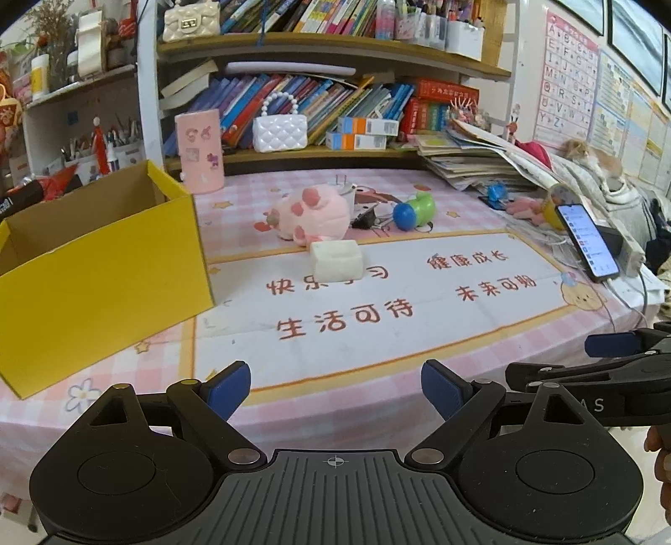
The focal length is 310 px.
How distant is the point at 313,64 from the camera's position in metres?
0.594

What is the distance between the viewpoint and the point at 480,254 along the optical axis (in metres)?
0.410

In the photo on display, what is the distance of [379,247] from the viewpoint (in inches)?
16.00

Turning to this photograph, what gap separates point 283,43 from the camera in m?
0.526

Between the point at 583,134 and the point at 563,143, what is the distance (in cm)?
22.4

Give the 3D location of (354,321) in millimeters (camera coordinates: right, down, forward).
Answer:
(15, 30, 291)

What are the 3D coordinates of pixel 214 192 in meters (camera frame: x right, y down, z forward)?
(-0.238, -0.185, 0.552)

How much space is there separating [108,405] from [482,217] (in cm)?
58.6

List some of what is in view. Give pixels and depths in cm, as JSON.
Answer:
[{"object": "pink checked mat", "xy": [378, 348], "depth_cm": 26.6}, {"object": "green-and-blue plastic toy", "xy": [415, 210], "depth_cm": 42.9}, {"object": "lit screen", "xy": [589, 241], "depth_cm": 40.5}, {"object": "white rectangular block", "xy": [336, 260], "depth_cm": 32.8}, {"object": "open yellow cardboard box", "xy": [97, 268], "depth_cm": 18.9}, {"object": "black binder clip", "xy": [365, 218], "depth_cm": 43.5}]

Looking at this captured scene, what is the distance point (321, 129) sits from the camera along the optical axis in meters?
0.703

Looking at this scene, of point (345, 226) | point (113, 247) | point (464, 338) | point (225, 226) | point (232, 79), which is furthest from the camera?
point (232, 79)

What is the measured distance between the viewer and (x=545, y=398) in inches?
2.99

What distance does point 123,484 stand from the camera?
0.141 feet

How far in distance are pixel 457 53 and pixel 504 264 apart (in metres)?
0.580

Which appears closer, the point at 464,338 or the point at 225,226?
the point at 464,338

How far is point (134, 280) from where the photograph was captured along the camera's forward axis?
219 millimetres

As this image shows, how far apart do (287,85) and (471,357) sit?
2.307ft

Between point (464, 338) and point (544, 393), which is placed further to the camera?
point (464, 338)
